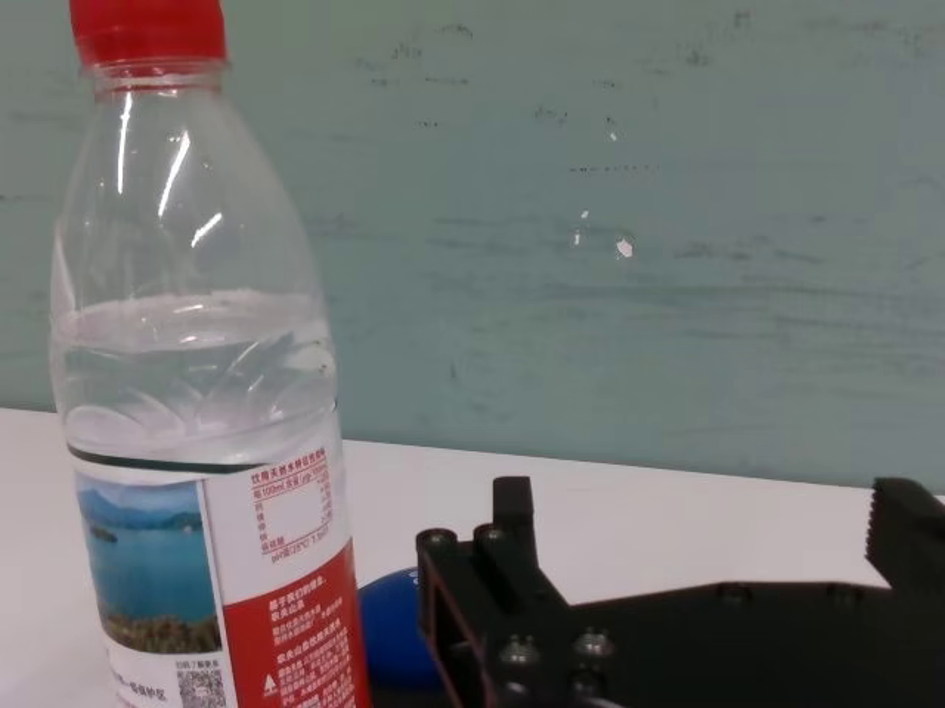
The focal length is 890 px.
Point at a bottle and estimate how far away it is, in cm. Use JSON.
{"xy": [207, 441], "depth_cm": 19.2}
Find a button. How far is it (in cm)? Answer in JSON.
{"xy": [394, 627], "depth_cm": 28.6}
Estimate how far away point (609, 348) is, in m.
0.495
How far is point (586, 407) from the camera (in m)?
0.509
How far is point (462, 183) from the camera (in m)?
0.500
